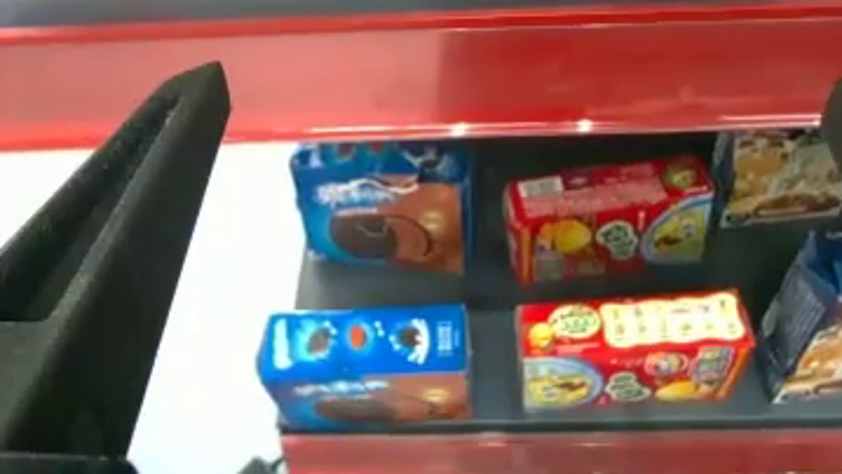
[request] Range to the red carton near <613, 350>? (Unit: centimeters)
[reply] 48.2
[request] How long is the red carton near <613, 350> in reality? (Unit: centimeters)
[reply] 14.6
